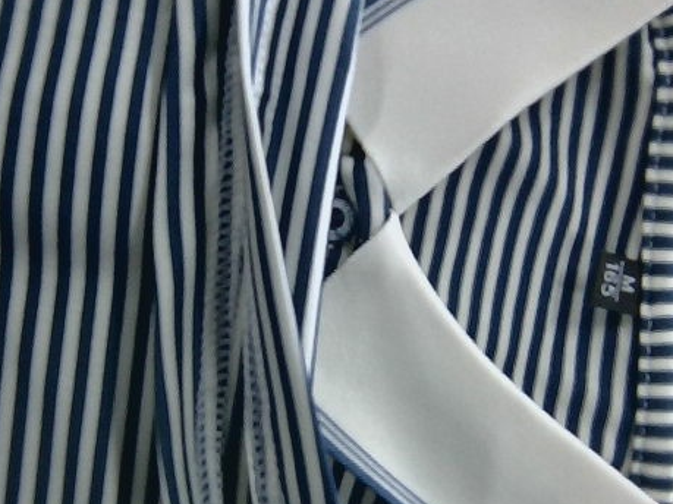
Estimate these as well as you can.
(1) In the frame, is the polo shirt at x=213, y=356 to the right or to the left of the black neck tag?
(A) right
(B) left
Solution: B
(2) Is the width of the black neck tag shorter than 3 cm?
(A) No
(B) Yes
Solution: B
